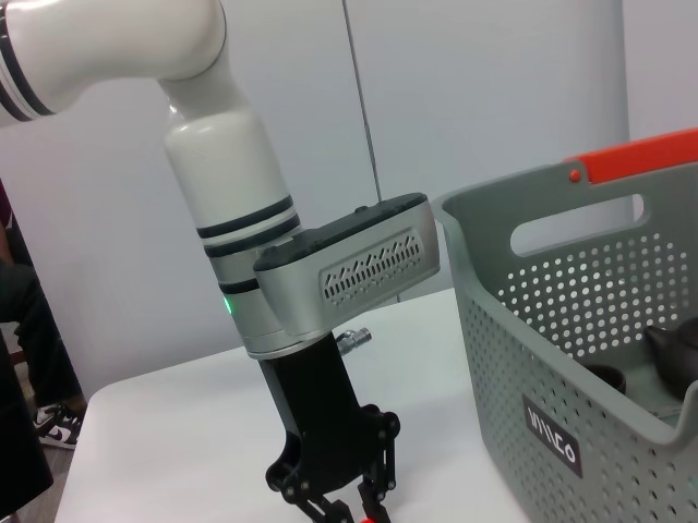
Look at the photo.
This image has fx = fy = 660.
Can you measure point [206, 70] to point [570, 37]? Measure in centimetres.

54.9 centimetres

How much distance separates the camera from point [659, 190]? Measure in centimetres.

50.2 centimetres

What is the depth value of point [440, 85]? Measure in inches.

29.9 inches

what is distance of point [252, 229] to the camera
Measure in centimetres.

36.9 centimetres

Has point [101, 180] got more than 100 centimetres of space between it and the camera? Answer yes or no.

no

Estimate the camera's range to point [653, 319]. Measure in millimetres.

534 millimetres

